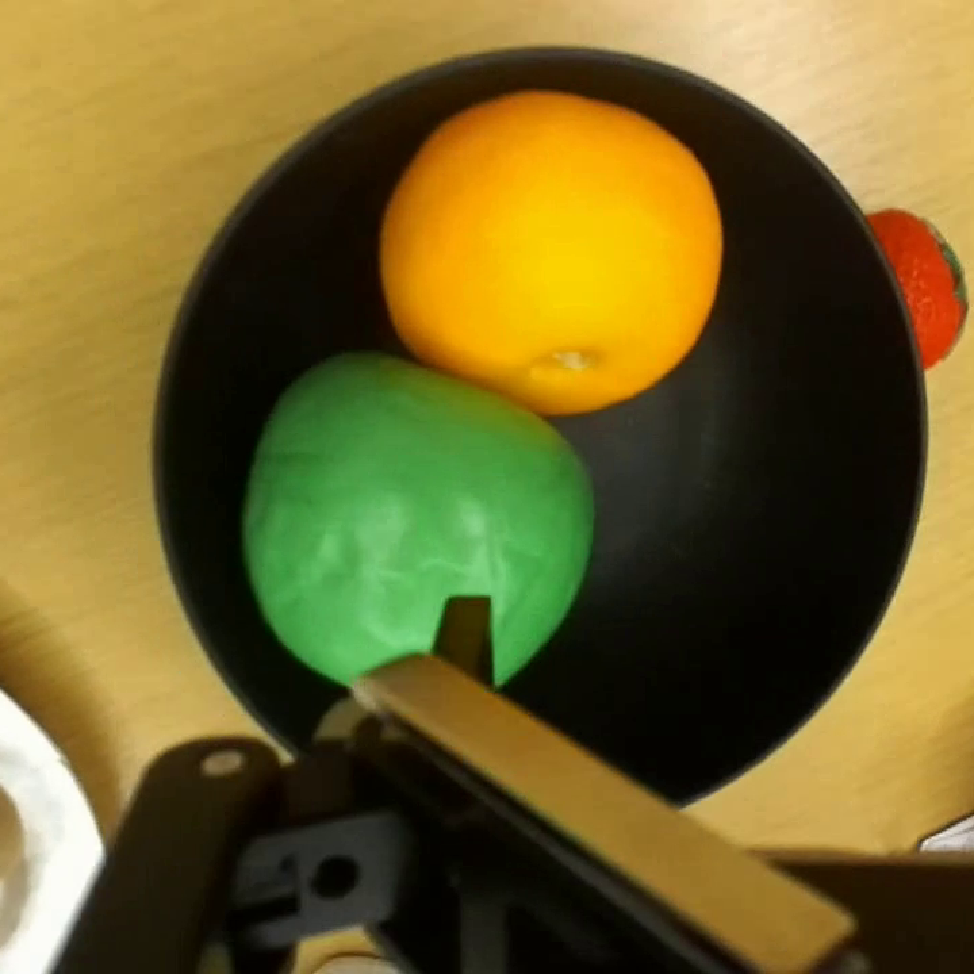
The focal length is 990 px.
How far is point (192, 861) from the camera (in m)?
0.087
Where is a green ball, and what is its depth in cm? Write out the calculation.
Location: (417, 489)
Edge pixels: (250, 477), (573, 595)
Size in the image = √((573 - 250)² + (595 - 477)²) = 344 px
Actual size ≈ 7.5 cm
Depth = focal length · actual size / size in the image = 990 · 7.5 / 344 = 21.6 cm
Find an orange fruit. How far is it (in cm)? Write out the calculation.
Location: (549, 238)
Edge pixels: (399, 181), (707, 314)
Size in the image = √((707 - 399)² + (314 - 181)²) = 335 px
Actual size ≈ 7.1 cm
Depth = focal length · actual size / size in the image = 990 · 7.1 / 335 = 21.0 cm
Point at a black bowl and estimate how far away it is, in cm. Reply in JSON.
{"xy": [754, 461], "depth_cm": 28.5}
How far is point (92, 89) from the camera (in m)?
0.224
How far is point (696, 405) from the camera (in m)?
0.286
